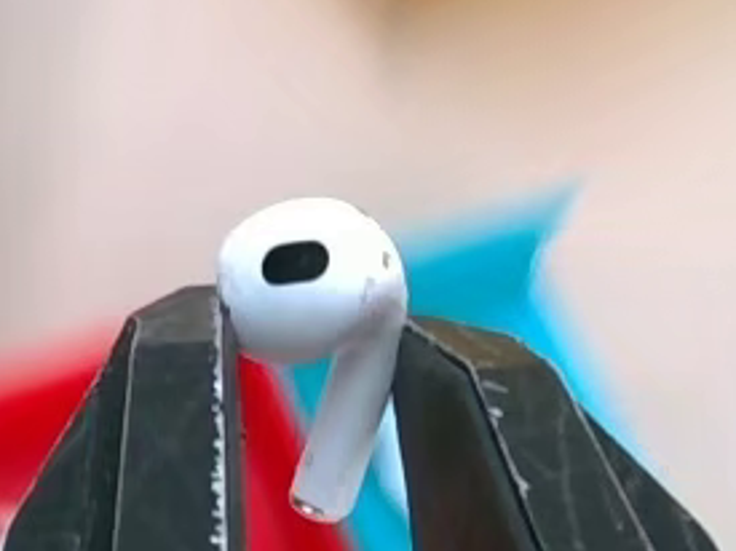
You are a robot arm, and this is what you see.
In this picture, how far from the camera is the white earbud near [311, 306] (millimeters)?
95 millimeters.

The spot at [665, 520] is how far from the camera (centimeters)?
7.0 centimeters.

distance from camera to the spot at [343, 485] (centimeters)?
11.2 centimeters.

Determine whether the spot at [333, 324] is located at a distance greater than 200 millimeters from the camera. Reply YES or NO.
NO.

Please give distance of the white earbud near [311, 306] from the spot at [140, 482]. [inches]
1.3 inches.

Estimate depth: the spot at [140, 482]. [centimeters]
6.6 centimeters.

